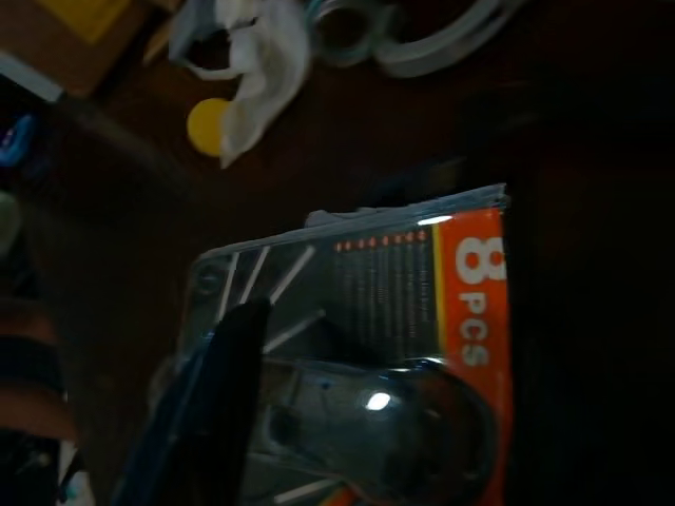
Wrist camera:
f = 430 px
Operator: Range to pixel (372, 445)?
Options: 2.1 inches | 3.6 inches
Robot: 3.6 inches
Operator: Camera distance of pixel (330, 468)?
Options: 6.2 inches | 2.4 inches | 3.8 inches | 1.5 inches
Robot: 3.8 inches
Operator: How much distance separates the camera from pixel (382, 310)?
Options: 9.4 inches | 4.3 inches | 2.0 inches
Robot: 4.3 inches
Operator: I want the depth gap: how far behind pixel (481, 273) is pixel (320, 296)?
Options: 2.2 inches | 1.2 inches
Robot: 1.2 inches
